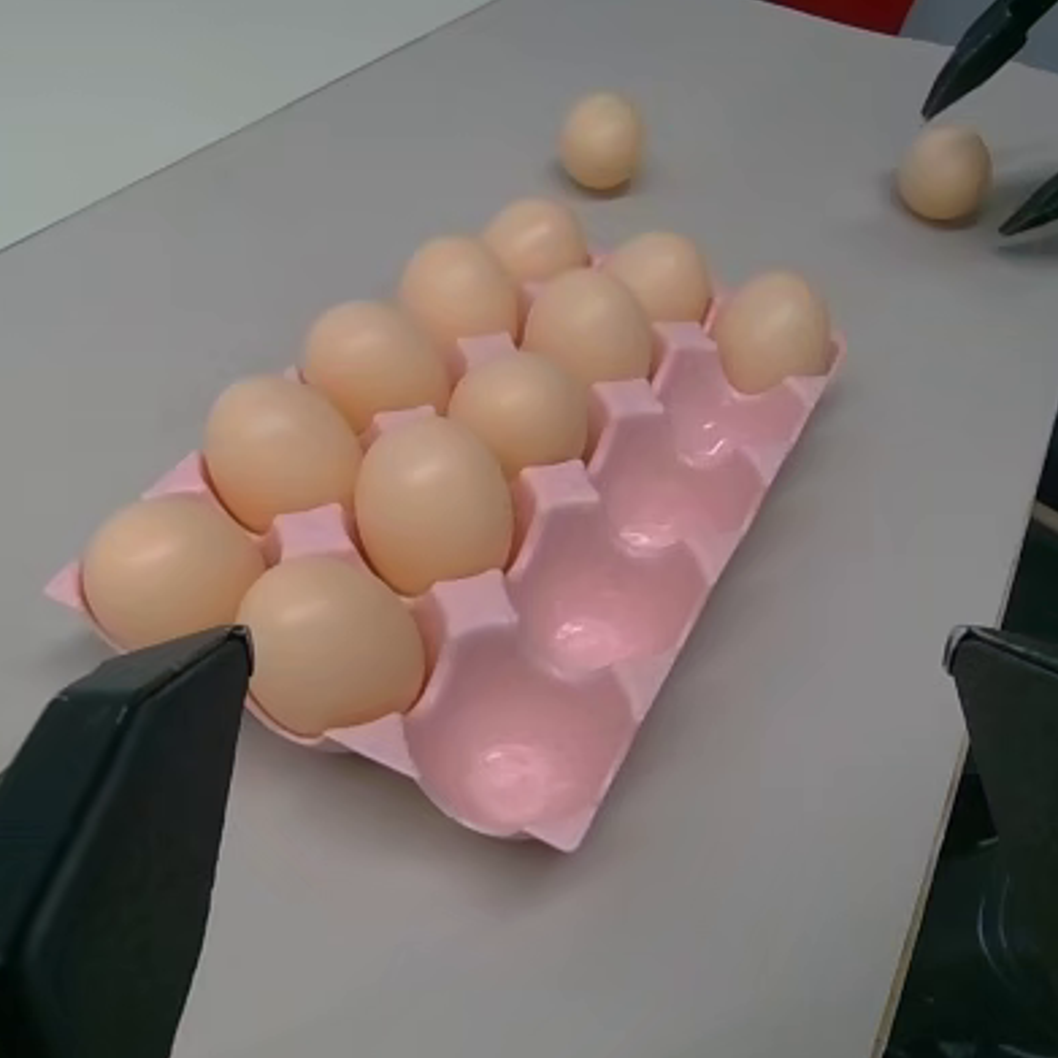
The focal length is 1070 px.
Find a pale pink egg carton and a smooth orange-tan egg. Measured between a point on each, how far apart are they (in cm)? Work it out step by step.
Pale pink egg carton: at (550, 653), depth: about 26.7 cm
Smooth orange-tan egg: at (342, 661), depth: about 22.1 cm
Offset in the image plane: about 4.5 cm
Depth offset = 26.7 - 22.1 = 4.6 cm
Total distance = sqrt(offset in the image plane^2 + depth offset^2) = sqrt(4.5^2 + 4.6^2) = 6.4 cm
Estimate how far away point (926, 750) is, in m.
0.266
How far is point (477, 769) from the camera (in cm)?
24.7
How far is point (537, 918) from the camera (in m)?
0.225
